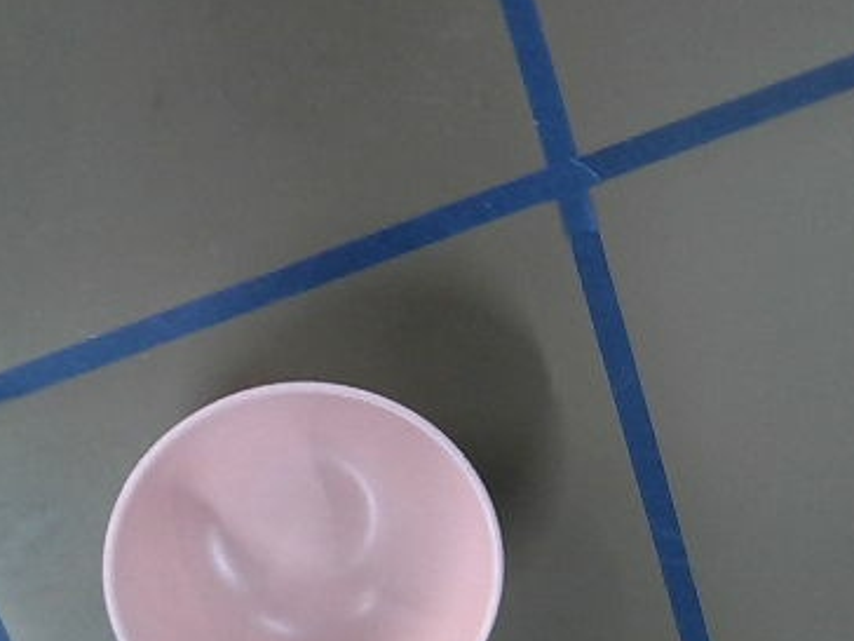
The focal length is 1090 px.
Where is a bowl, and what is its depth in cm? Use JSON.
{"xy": [301, 567], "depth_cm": 38.0}
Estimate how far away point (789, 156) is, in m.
0.343
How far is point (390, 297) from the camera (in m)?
0.356
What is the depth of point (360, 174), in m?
0.344
